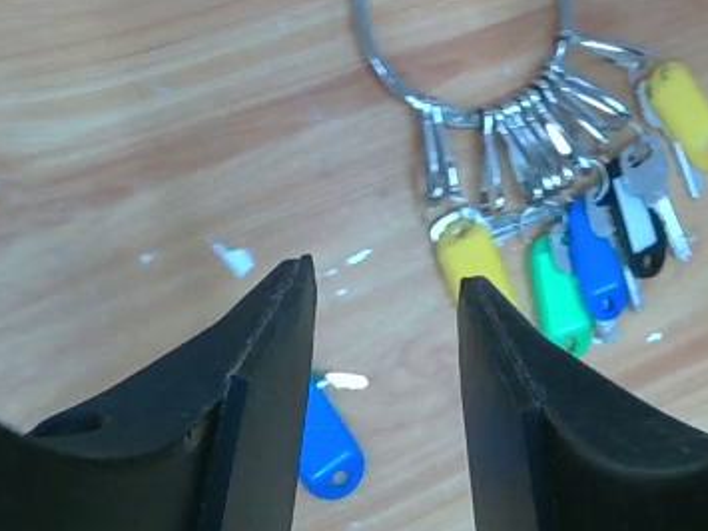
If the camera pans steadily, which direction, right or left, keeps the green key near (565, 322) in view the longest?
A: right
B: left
A: right

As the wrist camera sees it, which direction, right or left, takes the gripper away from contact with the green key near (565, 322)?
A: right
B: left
B: left

